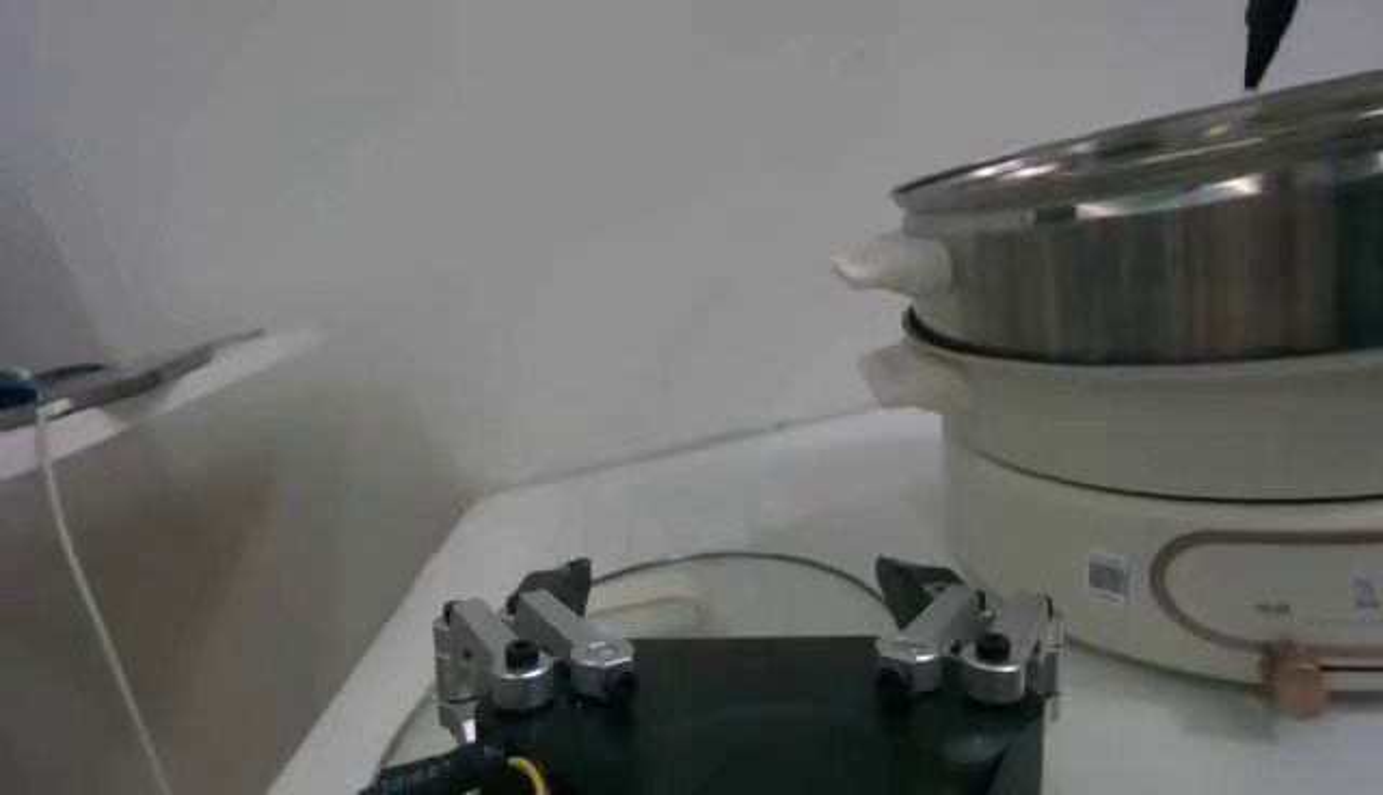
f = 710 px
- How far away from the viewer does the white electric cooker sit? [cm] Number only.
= 25.7
